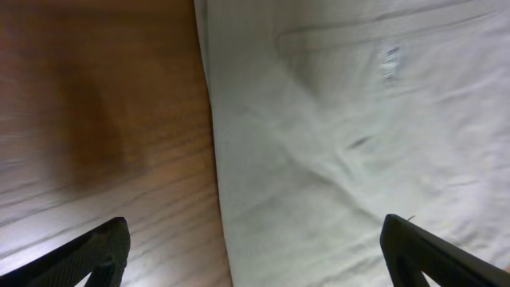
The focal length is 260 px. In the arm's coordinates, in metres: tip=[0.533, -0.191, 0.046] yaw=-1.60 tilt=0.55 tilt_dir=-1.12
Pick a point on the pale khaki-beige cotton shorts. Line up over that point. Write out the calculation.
Pale khaki-beige cotton shorts: pixel (359, 159)
Spot straight below the gripper: (207, 191)
Gap right in the picture ≈ 0.099 m
Gap up in the picture ≈ 0.011 m
Picture right, in the arm's axes = (cos(yaw), sin(yaw)) = (cos(-1.60), sin(-1.60)) = (-0.029, -1.000)
Picture up, in the arm's axes = (-sin(yaw), cos(yaw)) = (1.000, -0.029)
Move = gap right × picture right + gap up × picture up = 0.099 × (-0.029, -1.000) + 0.011 × (1.000, -0.029) = (0.008, -0.099) m
Goal = tip + move = (0.533, -0.191) + (0.008, -0.099) = (0.541, -0.290) m
Length of the move = √(0.008² + (-0.099)²) = 0.099 m
Lined up already (within 0.02 m)? 0.099 ≥ 0.02, so no
